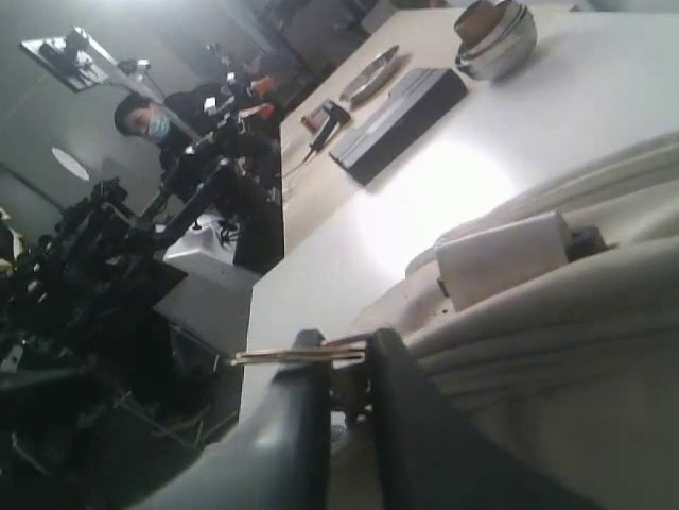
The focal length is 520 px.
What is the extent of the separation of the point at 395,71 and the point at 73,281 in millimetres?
1128

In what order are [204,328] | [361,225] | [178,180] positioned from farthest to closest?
[204,328] > [178,180] > [361,225]

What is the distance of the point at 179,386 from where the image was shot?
2.142m

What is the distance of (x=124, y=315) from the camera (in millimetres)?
1653

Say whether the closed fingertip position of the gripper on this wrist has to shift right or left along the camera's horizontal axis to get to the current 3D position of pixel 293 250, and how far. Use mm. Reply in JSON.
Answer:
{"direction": "left", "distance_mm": 94}

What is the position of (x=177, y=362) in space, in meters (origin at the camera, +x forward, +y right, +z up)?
(2.164, -0.662, -0.530)

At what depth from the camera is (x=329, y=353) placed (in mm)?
105

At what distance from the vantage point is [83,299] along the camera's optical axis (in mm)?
1580

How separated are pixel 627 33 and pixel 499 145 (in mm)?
219

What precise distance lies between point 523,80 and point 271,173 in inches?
34.06

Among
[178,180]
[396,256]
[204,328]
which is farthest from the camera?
[204,328]

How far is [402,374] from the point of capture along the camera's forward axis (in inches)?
3.70

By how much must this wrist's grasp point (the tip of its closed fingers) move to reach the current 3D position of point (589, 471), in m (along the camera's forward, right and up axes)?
(0.058, 0.083, -0.046)

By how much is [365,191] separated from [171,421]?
57.36 inches

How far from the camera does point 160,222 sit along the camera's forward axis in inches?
55.23

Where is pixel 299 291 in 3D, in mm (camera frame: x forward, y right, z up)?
(894, -66, -99)

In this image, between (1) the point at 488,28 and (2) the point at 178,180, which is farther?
(2) the point at 178,180

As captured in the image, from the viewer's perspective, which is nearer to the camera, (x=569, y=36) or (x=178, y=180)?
(x=569, y=36)

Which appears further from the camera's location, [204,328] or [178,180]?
[204,328]

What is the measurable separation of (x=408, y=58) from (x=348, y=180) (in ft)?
2.051

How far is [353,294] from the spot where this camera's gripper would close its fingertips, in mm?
626

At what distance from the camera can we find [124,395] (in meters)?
1.938

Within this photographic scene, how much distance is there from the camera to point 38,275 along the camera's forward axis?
147.0cm

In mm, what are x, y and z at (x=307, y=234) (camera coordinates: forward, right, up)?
(1076, -65, 0)

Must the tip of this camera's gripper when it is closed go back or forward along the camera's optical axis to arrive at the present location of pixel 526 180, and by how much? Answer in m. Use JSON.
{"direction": "forward", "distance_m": 0.511}

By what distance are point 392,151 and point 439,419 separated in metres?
0.919

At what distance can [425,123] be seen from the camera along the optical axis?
3.173 feet
